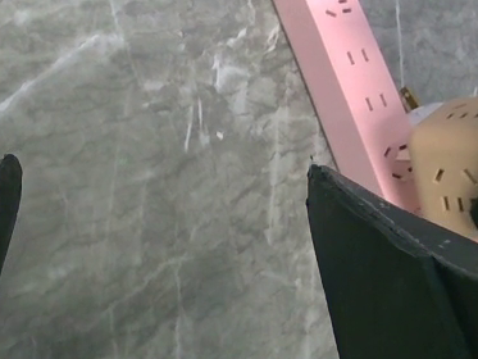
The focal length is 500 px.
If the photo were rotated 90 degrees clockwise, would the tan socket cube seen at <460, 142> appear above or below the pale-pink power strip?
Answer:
Below.
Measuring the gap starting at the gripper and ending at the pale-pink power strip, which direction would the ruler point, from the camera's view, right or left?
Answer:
Right.
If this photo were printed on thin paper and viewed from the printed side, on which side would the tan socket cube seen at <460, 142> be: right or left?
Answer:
Right.
